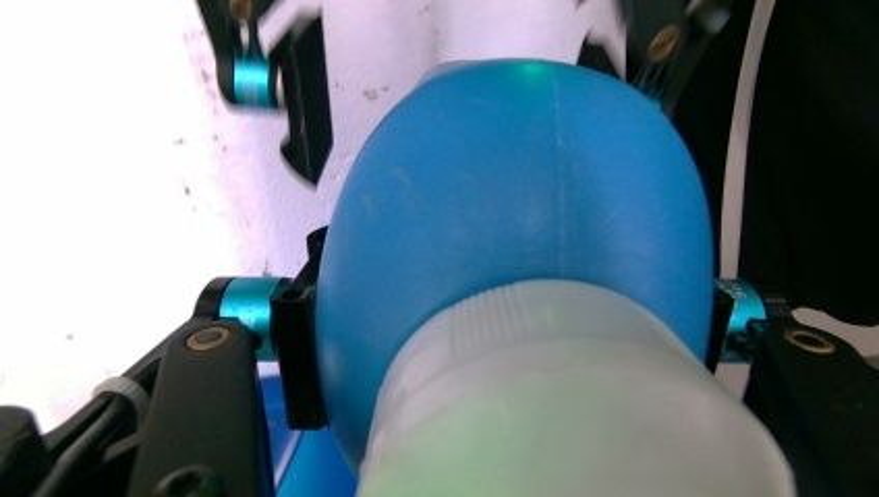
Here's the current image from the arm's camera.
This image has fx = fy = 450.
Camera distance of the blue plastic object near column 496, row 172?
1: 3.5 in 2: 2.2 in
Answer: 1
